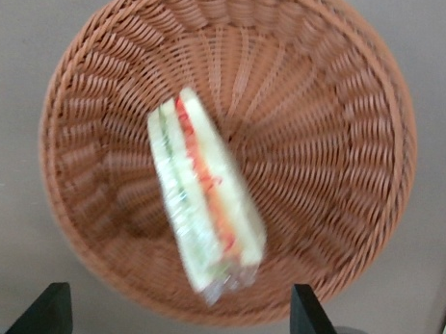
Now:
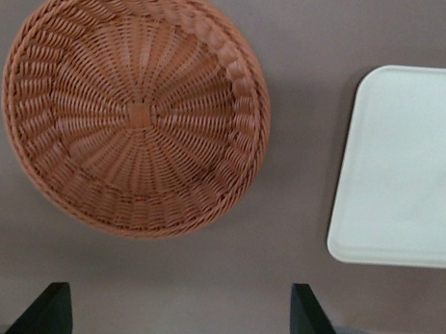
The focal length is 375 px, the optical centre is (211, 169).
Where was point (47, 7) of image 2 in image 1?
[126, 0]
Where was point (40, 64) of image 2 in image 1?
[98, 79]
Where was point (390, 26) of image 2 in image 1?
out of view
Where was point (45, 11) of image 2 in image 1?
[122, 5]
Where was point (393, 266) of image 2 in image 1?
out of view
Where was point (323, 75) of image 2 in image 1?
out of view
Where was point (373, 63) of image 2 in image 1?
out of view
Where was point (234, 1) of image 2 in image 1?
[365, 18]
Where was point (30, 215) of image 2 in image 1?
[49, 276]
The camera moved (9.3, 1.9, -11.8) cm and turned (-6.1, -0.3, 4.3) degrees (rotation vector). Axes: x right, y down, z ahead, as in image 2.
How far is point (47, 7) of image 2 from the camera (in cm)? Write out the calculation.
Same point in image 1: (126, 0)
Lens distortion: small
With the camera's turn undone = (126, 0) rotated by (6.1, 0.3, -4.3) degrees = (109, -43)
Disparity in x = 109 - 47 = 62 px
Pixels from centre = 109 - 211 = -102 px
Depth = (focal length * move right - pixels from centre * move ahead) / disparity = (375 * 9.3 - (-102) * (-11.8)) / 62 = (3487.5 - 1203.6) / 62 = 2283.9 / 62 = 36.8 cm
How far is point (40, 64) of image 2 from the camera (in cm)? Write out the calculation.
Same point in image 1: (98, 79)
Lens distortion: small
With the camera's turn undone = (98, 79) rotated by (6.1, 0.3, -4.3) degrees = (89, 45)
Disparity in x = 89 - 40 = 49 px
Pixels from centre = 89 - 211 = -122 px
Depth = (focal length * move right - pixels from centre * move ahead) / disparity = (375 * 9.3 - (-122) * (-11.8)) / 49 = (3487.5 - 1439.6) / 49 = 2047.9 / 49 = 41.8 cm
